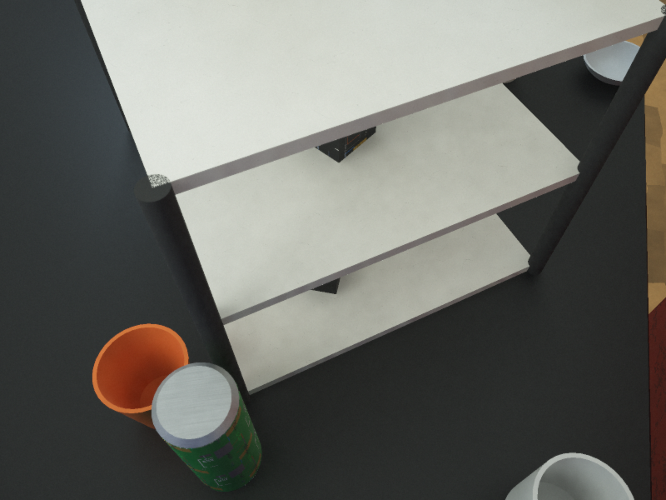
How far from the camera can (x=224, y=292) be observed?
36.6cm

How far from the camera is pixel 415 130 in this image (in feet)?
1.480

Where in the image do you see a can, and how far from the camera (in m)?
(207, 425), 0.324 m

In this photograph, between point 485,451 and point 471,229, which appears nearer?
point 485,451

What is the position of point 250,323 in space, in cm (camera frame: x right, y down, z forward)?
(-7.5, 6.7, 50.0)

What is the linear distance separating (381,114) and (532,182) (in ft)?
0.639

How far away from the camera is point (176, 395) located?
33.4 centimetres

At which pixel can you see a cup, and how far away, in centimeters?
[137, 368], 45.3 centimeters

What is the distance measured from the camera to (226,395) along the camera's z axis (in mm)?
334

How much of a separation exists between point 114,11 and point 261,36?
0.090 m

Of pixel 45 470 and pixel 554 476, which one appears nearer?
pixel 554 476

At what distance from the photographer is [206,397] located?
13.12 inches

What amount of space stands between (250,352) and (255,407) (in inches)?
1.86

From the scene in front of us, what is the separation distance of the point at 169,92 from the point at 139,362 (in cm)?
25.5

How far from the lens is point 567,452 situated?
0.444 meters

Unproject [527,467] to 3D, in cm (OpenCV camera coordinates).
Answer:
(15.4, 17.2, 43.8)

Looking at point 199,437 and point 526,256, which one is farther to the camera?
point 526,256

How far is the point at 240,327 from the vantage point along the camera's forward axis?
19.59 inches

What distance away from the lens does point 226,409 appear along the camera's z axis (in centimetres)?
32.9
